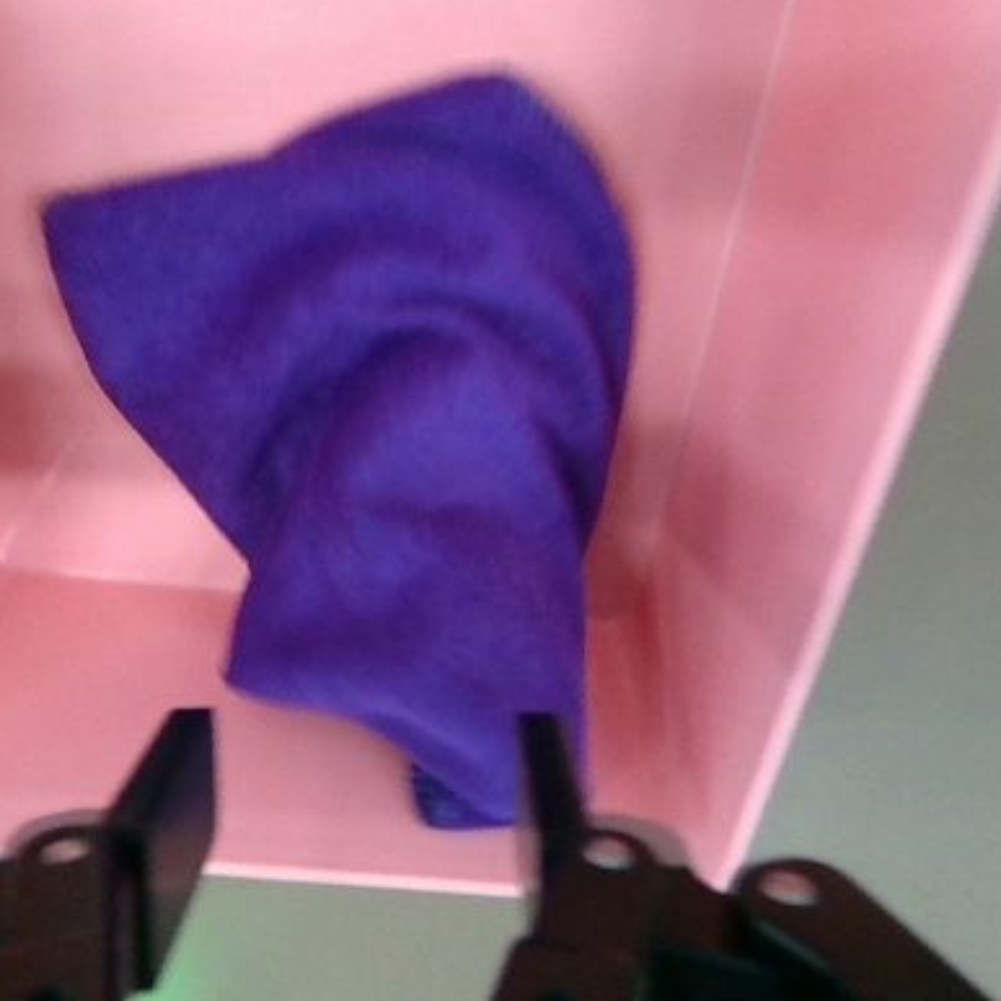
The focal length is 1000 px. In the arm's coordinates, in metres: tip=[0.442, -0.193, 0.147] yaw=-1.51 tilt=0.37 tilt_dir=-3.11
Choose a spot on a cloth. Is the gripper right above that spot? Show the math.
Cloth: pixel (360, 327)
Going straight down, the gripper lands at: (396, 431)
Error right in the picture: about -0.010 m
Error up in the picture: about 0.022 m
Picture right, in the arm's axes = (cos(yaw), sin(yaw)) = (cos(-1.51), sin(-1.51)) = (0.061, -0.998)
Picture up, in the arm's axes = (-sin(yaw), cos(yaw)) = (0.998, 0.061)
Move = error right * picture right + error up * picture up = -0.010 * (0.061, -0.998) + 0.022 * (0.998, 0.061) = (0.021, 0.011) m
New position = tip + move = (0.442, -0.193) + (0.021, 0.011) = (0.463, -0.182) m
Distance to move = sqrt(0.021^2 + 0.011^2) = 0.024 m
Lined up (within 0.02 m)? 0.024 >= 0.02, so no
